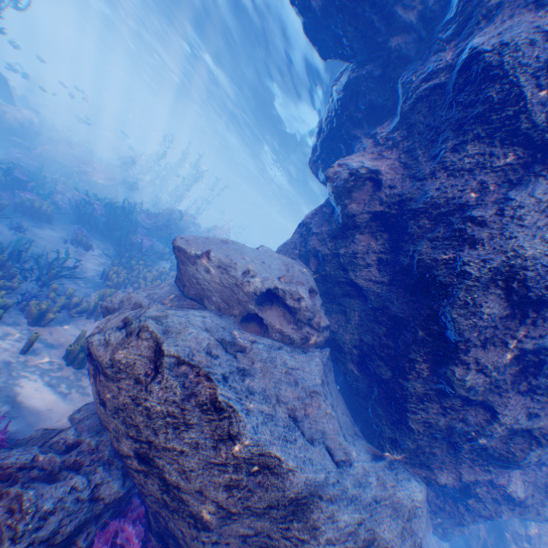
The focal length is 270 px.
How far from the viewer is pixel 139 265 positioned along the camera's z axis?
11.5m

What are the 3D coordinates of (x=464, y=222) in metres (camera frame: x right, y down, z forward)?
(2.90, -0.79, 4.17)

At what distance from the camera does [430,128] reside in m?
5.16

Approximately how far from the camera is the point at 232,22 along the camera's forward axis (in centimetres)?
1395

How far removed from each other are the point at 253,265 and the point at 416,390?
414cm

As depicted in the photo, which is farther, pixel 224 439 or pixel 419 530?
pixel 419 530

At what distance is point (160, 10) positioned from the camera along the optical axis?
61.9 feet

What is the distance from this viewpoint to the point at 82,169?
18.7 metres

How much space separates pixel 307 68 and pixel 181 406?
47.8ft

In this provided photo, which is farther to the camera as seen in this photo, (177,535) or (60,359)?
(60,359)

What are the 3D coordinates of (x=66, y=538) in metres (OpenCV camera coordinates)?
(-2.62, 3.33, 3.46)

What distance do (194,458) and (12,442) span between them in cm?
306

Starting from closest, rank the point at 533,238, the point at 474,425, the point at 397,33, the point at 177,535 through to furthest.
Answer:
1. the point at 533,238
2. the point at 177,535
3. the point at 474,425
4. the point at 397,33

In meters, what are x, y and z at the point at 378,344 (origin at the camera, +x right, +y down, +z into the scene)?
(2.20, 1.50, 5.80)

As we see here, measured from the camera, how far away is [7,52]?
34375 mm

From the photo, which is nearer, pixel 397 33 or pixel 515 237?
pixel 515 237

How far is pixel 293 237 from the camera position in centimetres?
866

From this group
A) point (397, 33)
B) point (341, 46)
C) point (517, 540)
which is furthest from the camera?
point (517, 540)

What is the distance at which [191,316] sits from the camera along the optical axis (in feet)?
16.5

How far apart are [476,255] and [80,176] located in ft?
74.6

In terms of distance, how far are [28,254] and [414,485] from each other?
39.3ft

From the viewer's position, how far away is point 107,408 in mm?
4184

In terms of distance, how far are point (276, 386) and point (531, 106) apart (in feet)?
19.0
